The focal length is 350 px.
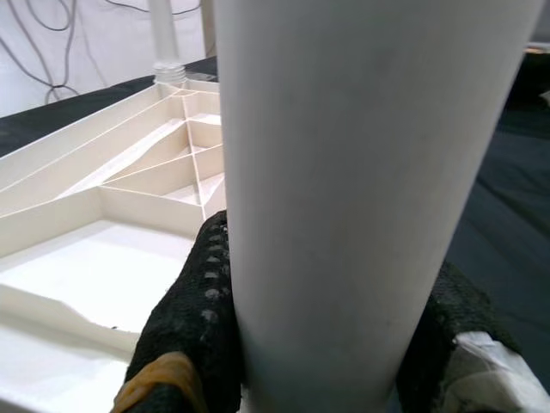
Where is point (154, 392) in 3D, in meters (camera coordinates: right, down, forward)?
(-0.018, 0.028, 0.051)

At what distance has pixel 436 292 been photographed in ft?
0.20

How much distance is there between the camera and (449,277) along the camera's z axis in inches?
2.54

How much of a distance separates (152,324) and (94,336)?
0.411 ft

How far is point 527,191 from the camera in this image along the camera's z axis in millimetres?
291

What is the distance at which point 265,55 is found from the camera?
4.6cm

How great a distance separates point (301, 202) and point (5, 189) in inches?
10.58

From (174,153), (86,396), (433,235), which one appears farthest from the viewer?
(174,153)

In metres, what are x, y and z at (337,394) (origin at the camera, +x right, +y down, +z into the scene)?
(0.011, 0.033, 0.061)

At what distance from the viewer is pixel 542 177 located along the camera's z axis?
30.8 cm

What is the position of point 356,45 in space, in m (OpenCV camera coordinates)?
(0.010, -0.019, 0.041)

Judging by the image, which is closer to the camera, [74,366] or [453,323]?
[453,323]

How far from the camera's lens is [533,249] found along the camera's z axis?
23.6 centimetres

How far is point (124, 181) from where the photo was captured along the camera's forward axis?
24.5cm

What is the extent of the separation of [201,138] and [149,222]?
0.397ft

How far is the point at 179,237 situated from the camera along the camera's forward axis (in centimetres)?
21.9

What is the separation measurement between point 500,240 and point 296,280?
245 mm

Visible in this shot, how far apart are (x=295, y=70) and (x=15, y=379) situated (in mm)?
168

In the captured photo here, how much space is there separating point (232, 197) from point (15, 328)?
0.17 m

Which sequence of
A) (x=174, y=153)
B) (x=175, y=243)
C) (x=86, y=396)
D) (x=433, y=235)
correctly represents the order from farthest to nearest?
1. (x=174, y=153)
2. (x=175, y=243)
3. (x=86, y=396)
4. (x=433, y=235)

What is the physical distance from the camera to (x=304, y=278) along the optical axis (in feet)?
0.17

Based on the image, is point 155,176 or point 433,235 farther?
point 155,176

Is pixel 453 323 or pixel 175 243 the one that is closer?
pixel 453 323
